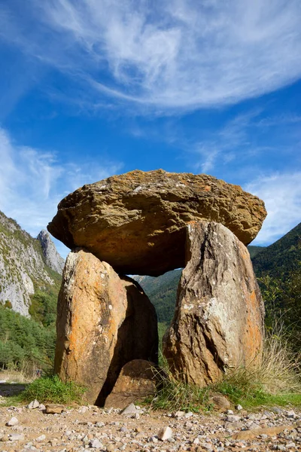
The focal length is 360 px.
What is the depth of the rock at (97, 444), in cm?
392.0
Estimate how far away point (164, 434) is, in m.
4.143
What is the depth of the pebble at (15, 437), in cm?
446.9
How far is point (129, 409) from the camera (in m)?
5.562
